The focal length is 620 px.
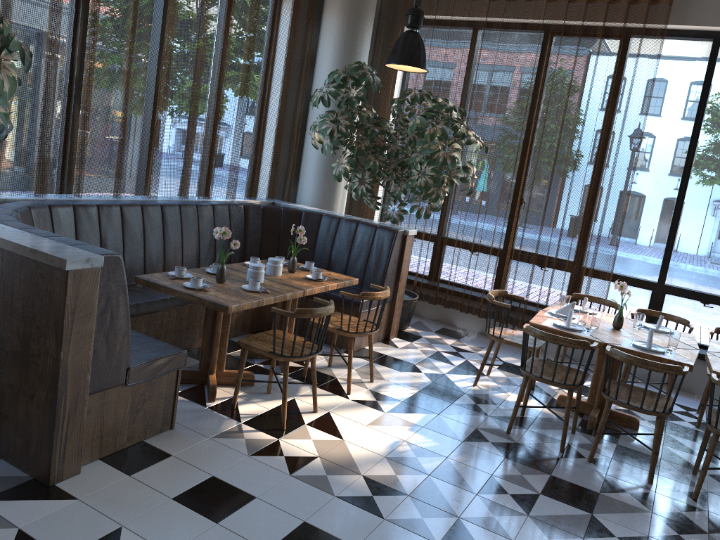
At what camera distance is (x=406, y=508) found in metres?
3.37

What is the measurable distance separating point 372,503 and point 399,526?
0.76ft

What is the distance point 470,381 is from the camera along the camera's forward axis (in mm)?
5532

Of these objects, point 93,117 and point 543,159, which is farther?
point 543,159

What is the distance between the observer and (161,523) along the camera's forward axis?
2915mm

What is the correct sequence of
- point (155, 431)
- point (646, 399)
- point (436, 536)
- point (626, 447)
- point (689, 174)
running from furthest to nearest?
point (689, 174), point (626, 447), point (646, 399), point (155, 431), point (436, 536)

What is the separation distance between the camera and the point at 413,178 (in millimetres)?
6093

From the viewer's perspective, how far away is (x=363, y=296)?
4678 mm

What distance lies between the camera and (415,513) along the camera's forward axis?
3328 millimetres

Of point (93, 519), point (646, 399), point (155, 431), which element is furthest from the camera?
point (646, 399)

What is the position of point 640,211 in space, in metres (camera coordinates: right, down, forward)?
(2.97, -0.33, 6.58)

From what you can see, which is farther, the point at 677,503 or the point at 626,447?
the point at 626,447

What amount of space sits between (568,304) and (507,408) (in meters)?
1.09

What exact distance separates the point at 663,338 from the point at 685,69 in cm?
299

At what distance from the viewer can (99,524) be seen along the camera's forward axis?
9.32 ft

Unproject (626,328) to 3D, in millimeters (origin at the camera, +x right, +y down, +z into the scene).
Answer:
(2185, 698, 5102)

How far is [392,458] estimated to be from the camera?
12.8 feet

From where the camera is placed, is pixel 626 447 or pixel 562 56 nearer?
pixel 626 447

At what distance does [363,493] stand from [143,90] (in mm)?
4169

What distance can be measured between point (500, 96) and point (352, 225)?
7.19ft

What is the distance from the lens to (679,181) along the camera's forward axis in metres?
6.39

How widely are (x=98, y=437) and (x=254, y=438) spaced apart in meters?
0.94

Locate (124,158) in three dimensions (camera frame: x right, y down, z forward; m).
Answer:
(-1.96, -0.71, 5.17)
